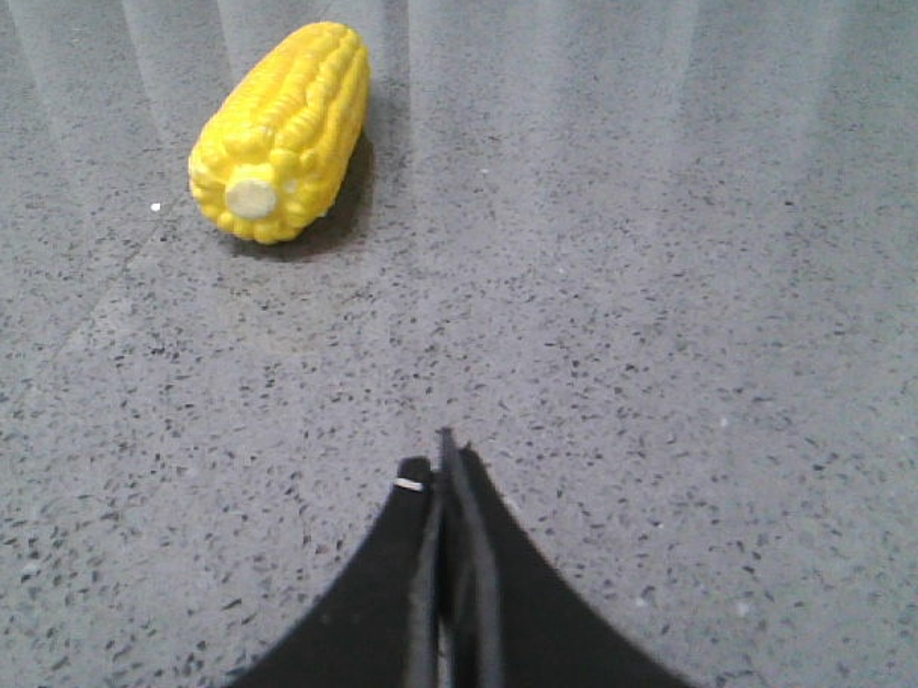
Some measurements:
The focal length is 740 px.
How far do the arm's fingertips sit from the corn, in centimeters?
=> 15.3 cm
